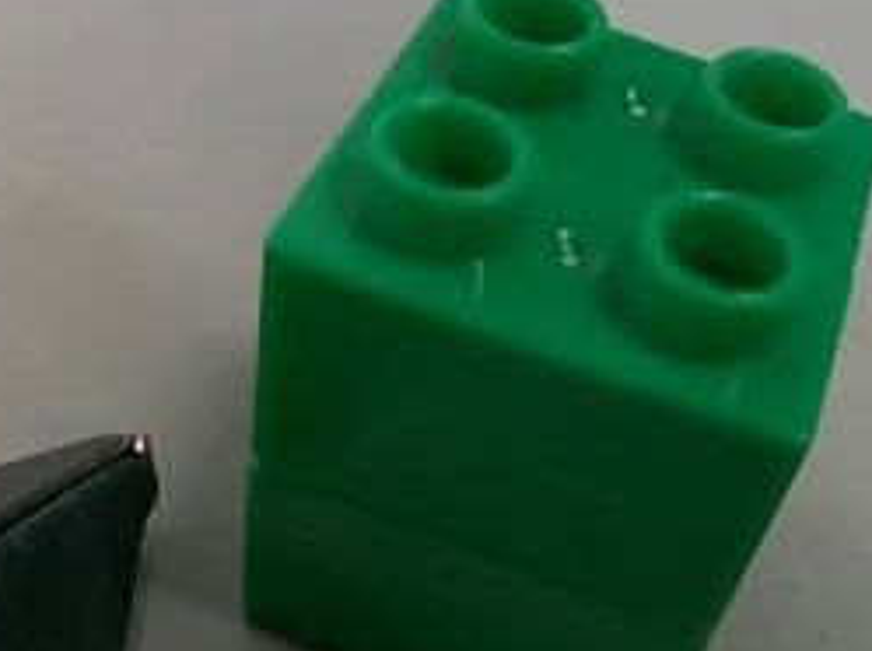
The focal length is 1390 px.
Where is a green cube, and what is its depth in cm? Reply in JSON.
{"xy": [565, 355], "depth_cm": 7.6}
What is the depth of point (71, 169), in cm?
13.1
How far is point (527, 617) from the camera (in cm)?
9.1
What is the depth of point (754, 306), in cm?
7.6
